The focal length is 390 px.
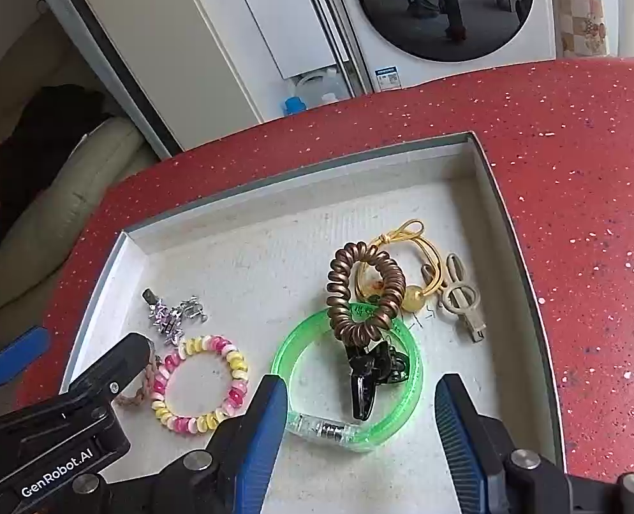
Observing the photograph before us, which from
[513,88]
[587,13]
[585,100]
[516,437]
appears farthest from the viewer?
[587,13]

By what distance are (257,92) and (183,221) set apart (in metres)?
0.78

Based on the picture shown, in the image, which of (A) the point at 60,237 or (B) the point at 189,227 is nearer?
(B) the point at 189,227

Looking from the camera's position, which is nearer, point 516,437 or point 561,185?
point 516,437

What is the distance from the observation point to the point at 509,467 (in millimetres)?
67

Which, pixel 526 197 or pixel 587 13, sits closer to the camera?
pixel 526 197

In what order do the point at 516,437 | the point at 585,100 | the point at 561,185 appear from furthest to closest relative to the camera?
1. the point at 585,100
2. the point at 561,185
3. the point at 516,437

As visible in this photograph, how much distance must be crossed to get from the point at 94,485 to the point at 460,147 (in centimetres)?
24.7

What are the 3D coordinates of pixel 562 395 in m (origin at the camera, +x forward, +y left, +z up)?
(0.143, -0.109, -0.061)

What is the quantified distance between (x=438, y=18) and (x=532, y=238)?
3.304 feet

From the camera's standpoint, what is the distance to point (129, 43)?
79.1 cm

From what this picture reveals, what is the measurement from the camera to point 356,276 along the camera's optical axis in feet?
0.68

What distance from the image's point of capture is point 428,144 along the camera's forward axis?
23.4 centimetres

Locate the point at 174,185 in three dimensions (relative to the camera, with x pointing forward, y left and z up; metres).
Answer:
(0.411, 0.158, 0.081)

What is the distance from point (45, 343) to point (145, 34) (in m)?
0.85

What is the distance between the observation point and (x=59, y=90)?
1.04 meters

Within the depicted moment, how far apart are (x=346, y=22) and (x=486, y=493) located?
115.5 centimetres

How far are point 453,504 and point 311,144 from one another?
30.5 centimetres

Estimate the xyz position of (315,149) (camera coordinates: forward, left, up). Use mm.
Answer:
(339, 3, 95)

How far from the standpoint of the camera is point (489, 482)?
0.211ft

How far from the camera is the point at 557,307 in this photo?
0.17m

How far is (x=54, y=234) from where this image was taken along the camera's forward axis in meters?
0.82

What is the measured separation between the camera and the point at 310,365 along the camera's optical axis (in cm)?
20.0
